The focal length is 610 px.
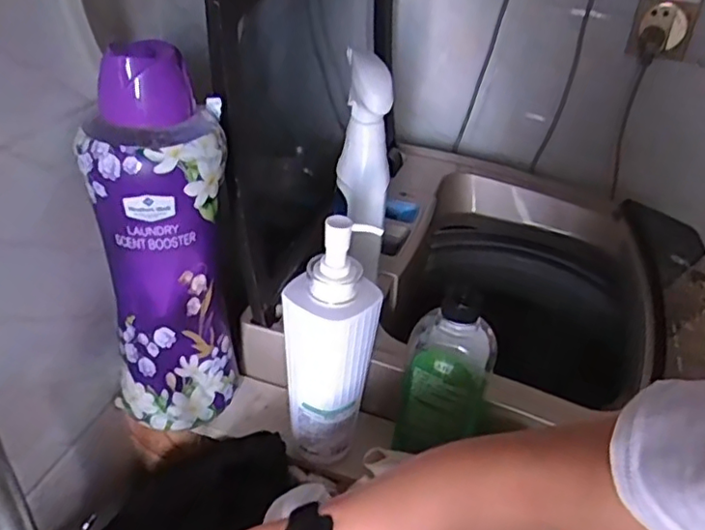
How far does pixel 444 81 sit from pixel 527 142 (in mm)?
210

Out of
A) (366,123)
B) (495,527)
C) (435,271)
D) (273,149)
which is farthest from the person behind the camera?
(273,149)

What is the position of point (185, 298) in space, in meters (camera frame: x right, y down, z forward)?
(-0.142, 0.028, 0.526)

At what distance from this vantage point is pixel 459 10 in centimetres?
109.6

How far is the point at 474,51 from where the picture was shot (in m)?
1.207

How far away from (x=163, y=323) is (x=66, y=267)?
9.4 centimetres

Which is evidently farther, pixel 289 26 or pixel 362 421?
pixel 289 26

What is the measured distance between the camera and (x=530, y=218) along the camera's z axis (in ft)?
3.349

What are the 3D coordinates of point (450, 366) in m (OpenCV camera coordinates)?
(0.080, 0.082, 0.497)

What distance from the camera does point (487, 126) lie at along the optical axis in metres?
1.218

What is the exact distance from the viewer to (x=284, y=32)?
3.409ft

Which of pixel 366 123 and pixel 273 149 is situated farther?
pixel 273 149

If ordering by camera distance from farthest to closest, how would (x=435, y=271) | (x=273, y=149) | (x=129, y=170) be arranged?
(x=273, y=149)
(x=435, y=271)
(x=129, y=170)

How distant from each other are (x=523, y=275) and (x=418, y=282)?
0.635 ft

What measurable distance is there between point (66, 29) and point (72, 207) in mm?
138

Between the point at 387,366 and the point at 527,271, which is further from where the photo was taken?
the point at 527,271

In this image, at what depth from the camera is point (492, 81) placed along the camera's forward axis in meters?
1.154

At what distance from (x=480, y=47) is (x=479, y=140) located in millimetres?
181

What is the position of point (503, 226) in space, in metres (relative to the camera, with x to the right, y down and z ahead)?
(0.257, -0.065, 1.034)

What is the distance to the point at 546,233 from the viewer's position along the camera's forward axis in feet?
3.342

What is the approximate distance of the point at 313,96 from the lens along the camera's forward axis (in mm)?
1157

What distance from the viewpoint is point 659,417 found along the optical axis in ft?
0.923

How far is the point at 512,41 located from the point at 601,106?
0.219 meters
